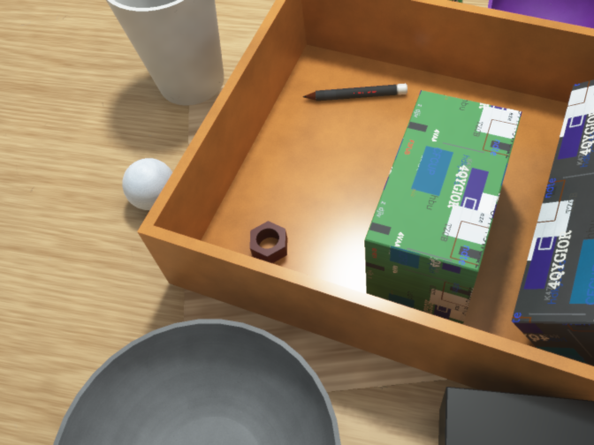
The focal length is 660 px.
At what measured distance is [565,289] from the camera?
372 mm

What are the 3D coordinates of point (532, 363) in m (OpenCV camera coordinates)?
(0.128, 0.076, 0.355)

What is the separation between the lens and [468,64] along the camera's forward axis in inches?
21.12

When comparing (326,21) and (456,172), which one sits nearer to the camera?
(456,172)

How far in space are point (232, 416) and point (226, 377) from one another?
0.97 inches

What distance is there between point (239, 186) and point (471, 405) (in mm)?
246

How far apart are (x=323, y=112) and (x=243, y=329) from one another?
8.55 inches

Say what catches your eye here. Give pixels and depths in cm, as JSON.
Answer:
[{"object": "pen", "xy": [358, 92], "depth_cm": 54.7}, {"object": "ball", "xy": [145, 182], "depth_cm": 49.0}]

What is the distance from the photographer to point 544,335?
0.38 meters

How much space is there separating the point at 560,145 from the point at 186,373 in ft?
0.96

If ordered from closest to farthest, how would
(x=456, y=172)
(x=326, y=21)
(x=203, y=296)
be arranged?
(x=456, y=172) < (x=203, y=296) < (x=326, y=21)

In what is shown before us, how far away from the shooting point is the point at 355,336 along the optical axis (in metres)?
0.43

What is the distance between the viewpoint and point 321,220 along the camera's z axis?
1.627ft

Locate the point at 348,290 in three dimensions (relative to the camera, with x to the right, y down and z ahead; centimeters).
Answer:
(3.0, 3.9, 38.5)

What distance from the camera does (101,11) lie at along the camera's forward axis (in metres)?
0.65

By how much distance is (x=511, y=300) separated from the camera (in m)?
0.45

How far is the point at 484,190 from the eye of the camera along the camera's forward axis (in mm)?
399
